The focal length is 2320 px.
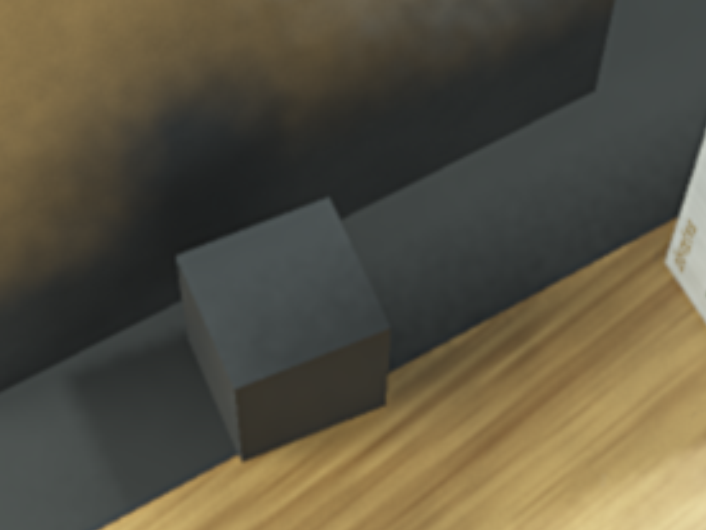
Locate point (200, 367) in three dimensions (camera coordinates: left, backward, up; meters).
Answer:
(0.044, -0.664, -0.029)

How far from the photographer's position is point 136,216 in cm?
61.1

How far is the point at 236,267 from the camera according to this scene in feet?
2.019

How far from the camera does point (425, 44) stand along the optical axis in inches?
24.25

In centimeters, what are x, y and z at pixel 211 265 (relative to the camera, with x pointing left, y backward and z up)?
(3.8, -61.6, 0.0)

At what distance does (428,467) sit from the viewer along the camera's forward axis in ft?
2.142

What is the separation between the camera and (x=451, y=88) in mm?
647

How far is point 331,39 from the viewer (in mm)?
585

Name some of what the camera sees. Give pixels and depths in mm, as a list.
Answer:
- block (285, 329): 608 mm

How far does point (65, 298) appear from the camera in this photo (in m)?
0.631

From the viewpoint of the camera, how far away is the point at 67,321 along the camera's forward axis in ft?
2.112
